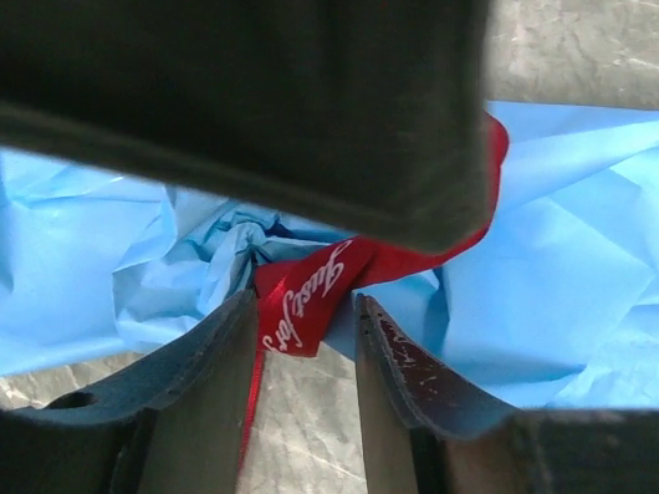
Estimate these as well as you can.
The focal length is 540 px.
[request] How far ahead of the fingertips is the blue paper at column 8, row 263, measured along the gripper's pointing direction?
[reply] 0.046 m
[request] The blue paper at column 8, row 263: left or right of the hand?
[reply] left
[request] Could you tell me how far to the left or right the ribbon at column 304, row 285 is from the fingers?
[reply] left by 0.001 m
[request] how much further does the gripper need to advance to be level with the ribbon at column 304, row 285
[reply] 0.011 m
